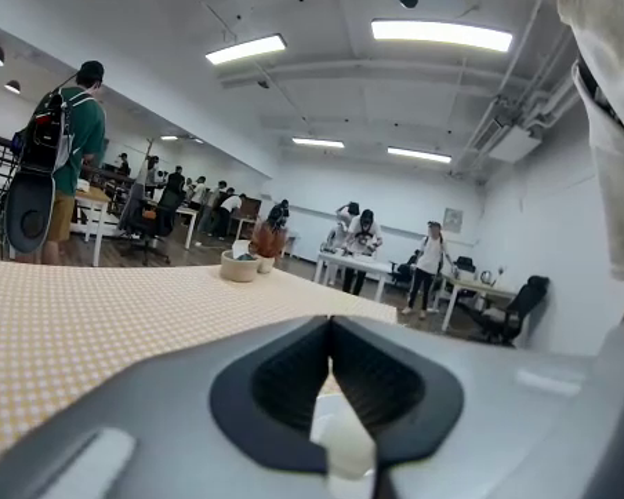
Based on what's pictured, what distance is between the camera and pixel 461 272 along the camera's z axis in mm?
2968

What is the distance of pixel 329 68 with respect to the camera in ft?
8.006

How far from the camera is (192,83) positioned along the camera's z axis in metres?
2.768

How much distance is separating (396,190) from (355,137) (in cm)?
168.0

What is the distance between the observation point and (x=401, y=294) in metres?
4.560

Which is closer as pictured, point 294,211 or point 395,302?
point 395,302

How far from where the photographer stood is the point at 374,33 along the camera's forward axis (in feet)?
3.877

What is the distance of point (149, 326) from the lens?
14.99 inches

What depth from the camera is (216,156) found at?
5140mm

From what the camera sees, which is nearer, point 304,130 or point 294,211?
point 304,130

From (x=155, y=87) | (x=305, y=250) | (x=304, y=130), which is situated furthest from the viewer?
(x=305, y=250)

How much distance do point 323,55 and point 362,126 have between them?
6.091ft

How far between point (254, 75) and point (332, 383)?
4.288m

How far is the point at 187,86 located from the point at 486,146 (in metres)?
5.253

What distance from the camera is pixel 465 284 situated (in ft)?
8.322

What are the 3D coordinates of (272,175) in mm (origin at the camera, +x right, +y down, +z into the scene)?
(-1158, -2109, 5714)

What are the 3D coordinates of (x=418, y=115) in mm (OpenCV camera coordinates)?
(1909, -2339, 2936)

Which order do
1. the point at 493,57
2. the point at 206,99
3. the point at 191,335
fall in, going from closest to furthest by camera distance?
the point at 191,335 < the point at 493,57 < the point at 206,99

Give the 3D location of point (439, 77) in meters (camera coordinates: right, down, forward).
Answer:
(1.706, -2.225, 1.896)

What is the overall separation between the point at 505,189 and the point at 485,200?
1011 millimetres

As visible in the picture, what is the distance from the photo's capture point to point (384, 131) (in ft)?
12.446

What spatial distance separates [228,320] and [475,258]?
5.299 meters

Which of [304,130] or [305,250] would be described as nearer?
[304,130]
